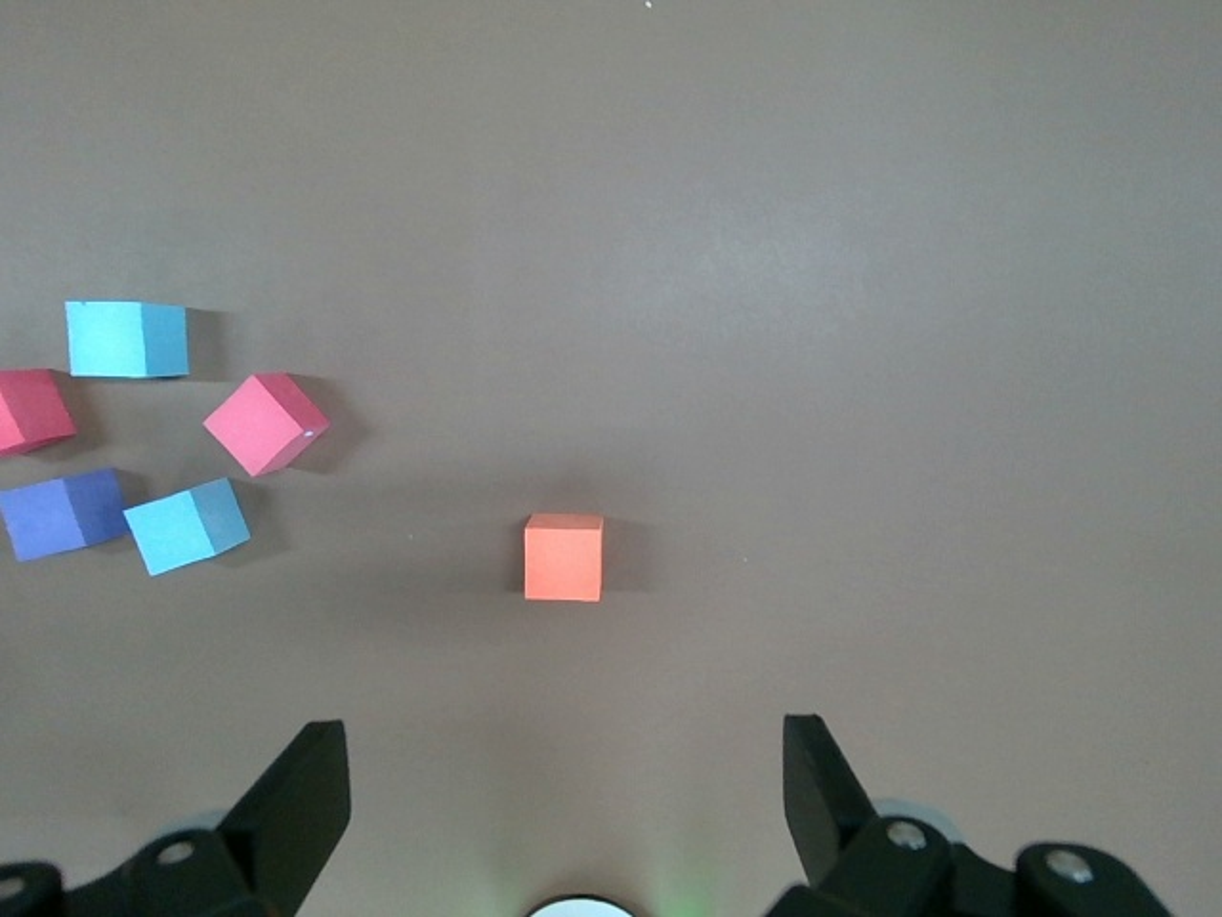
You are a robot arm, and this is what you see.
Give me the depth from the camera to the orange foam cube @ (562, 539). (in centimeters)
about 59.9 cm
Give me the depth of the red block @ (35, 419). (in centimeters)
about 61.0 cm
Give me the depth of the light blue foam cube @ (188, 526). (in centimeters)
about 59.8 cm
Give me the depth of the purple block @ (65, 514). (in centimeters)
about 59.9 cm
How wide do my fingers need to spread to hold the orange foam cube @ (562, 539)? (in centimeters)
about 6.0 cm
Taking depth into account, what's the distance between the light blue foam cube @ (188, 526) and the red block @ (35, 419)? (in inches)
about 6.4 in
